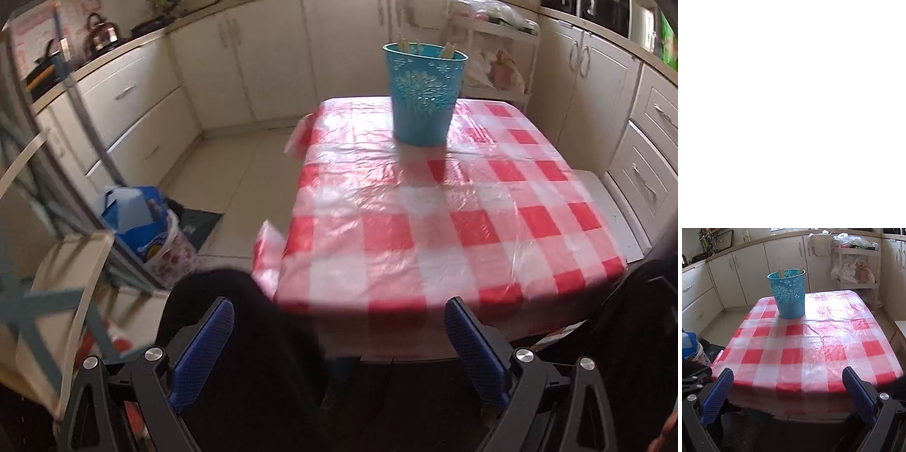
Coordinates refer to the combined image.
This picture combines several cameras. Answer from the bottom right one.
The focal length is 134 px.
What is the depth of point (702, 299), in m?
1.25
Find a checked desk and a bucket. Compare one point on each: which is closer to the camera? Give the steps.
Checked desk: pixel (809, 351), depth ~ 34.9 cm
Bucket: pixel (789, 295), depth ~ 42.7 cm
Comparison: 34.9 < 42.7
Closer to the camera: checked desk
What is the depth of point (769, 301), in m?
0.64
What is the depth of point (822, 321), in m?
0.45
